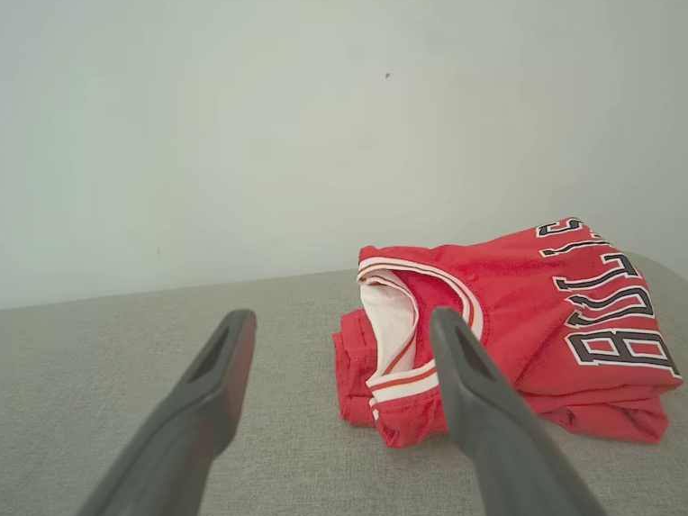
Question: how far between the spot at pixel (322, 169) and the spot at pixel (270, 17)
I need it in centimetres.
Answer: 18.3 cm

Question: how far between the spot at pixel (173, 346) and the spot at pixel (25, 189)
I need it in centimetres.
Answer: 40.3 cm

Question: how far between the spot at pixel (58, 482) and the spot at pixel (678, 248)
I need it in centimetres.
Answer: 74.7 cm

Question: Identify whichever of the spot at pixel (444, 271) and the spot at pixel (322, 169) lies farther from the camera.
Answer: The spot at pixel (322, 169)

